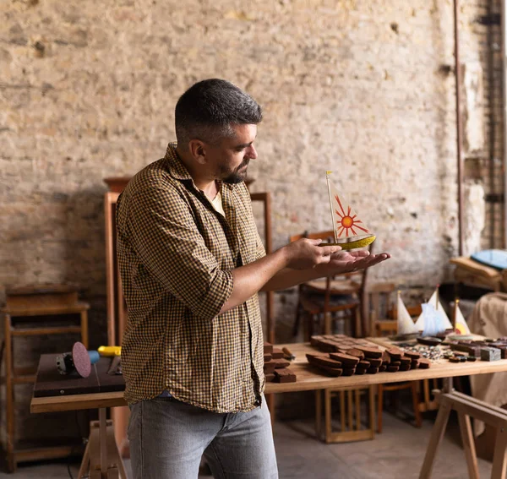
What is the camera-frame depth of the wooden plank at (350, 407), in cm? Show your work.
Edge pixels: (349, 389), (350, 430)
Physical size parallel to the image plane ≈ 31.0 cm
Size in pixels = √((350 − 349)² + (430 − 389)²) = 41 px
Focal length ≈ 620 px
Distance = focal length × physical size ÷ size in pixels = 620 × 31.0 ÷ 41 = 468.8 cm
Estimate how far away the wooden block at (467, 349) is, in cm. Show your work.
Edge pixels: (450, 345), (480, 352)
Physical size parallel to the image plane ≈ 15.1 cm
Size in pixels = √((480 − 450)² + (352 − 345)²) = 31 px
Distance = focal length × physical size ÷ size in pixels = 620 × 15.1 ÷ 31 = 302.0 cm
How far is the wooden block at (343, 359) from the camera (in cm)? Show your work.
Edge pixels: (329, 354), (358, 362)
Physical size parallel to the image plane ≈ 13.2 cm
Size in pixels = √((358 − 329)² + (362 − 354)²) = 30 px
Distance = focal length × physical size ÷ size in pixels = 620 × 13.2 ÷ 30 = 272.8 cm
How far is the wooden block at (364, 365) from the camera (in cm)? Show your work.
Edge pixels: (356, 365), (370, 365)
Physical size parallel to the image plane ≈ 6.5 cm
Size in pixels = 370 − 356 = 14 px
Distance = focal length × physical size ÷ size in pixels = 620 × 6.5 ÷ 14 = 287.9 cm
